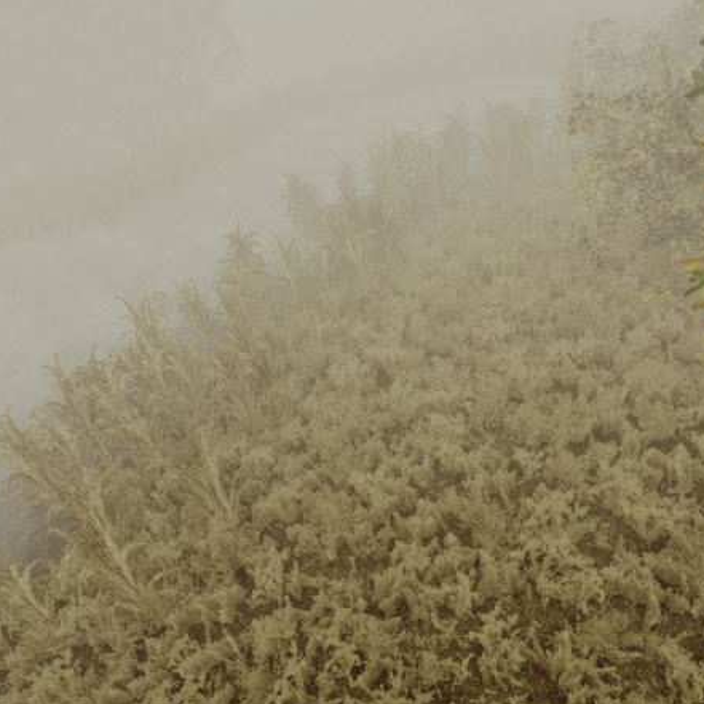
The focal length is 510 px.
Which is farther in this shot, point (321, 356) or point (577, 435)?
point (321, 356)

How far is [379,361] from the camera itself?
8279 millimetres

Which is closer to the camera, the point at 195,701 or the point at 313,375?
the point at 195,701

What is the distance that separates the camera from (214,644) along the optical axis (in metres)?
5.12

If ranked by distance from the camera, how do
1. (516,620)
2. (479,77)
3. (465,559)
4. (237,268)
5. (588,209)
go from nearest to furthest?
(516,620) < (465,559) < (588,209) < (237,268) < (479,77)

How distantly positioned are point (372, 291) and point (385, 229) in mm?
1986

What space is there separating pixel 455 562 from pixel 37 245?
865 inches

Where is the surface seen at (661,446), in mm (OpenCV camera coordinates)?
(3854, 1184, 6391)

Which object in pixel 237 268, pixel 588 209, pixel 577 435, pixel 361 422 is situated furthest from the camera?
pixel 237 268

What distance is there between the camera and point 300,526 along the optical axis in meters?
5.91

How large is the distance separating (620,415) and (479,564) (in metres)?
2.72

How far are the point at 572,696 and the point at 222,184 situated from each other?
22.1 metres

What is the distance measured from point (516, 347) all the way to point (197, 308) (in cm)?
637

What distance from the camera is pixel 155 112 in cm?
2852

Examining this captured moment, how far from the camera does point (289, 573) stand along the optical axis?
595 centimetres

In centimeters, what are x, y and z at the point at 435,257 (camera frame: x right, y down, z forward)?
(179, -202, 1125)

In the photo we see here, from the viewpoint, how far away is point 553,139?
17.5 m

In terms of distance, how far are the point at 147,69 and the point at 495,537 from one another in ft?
108

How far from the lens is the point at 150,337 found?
863 cm

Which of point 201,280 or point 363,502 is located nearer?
point 363,502

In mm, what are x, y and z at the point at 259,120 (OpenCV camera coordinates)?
(-4628, -11470, 25993)

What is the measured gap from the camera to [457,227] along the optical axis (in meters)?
11.5

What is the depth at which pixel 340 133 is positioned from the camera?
1012 inches
